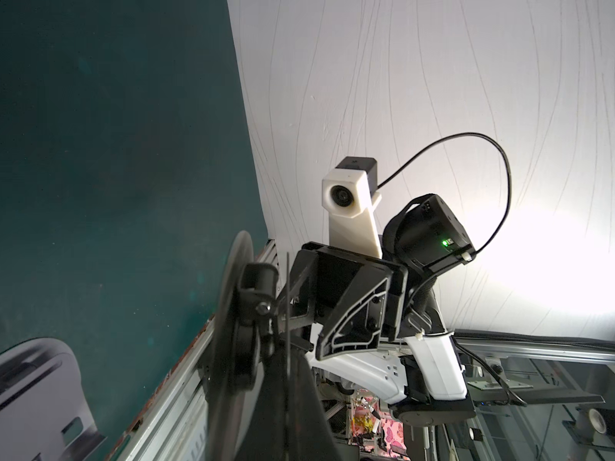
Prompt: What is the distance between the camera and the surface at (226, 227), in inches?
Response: The surface at (226, 227) appears at a camera distance of 19.1in.

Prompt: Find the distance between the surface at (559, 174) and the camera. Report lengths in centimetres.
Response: The estimated depth of the surface at (559, 174) from the camera is 57.8cm.

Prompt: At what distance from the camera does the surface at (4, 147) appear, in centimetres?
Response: The depth of the surface at (4, 147) is 17.1cm.

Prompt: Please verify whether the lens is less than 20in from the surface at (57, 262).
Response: Yes.

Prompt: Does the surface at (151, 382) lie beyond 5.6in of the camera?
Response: Yes.

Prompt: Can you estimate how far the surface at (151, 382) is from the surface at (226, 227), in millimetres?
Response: From the surface at (226, 227) to the surface at (151, 382) it is 256mm.

